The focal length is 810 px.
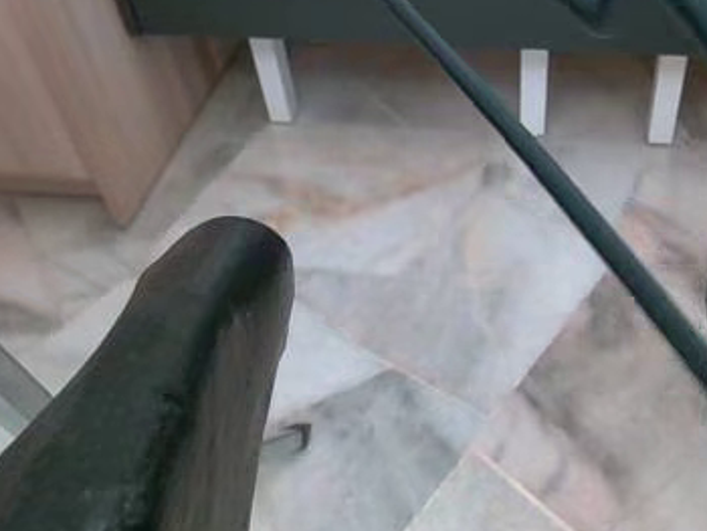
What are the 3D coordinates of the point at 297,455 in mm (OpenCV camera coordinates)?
(-56, 196, 858)

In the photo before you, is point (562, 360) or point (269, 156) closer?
point (562, 360)

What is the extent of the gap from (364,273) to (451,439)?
261 mm

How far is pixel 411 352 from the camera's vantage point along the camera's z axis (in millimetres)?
931

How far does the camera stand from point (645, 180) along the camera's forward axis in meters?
1.082

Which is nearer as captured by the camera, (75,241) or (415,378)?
(415,378)

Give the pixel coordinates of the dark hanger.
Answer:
(562,180)

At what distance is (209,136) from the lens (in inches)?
49.34

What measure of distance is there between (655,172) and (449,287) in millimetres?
353

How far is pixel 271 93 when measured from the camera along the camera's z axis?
3.945 ft

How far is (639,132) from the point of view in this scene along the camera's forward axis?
114.9 cm

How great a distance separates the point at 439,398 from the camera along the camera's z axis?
2.899ft

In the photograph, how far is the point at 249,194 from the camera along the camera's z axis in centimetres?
114.9

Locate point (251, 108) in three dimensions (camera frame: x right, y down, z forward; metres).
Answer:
(-0.159, -0.249, 1.293)

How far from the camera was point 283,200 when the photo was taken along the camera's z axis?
1.135 m

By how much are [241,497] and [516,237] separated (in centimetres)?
97.4

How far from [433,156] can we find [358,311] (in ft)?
0.992
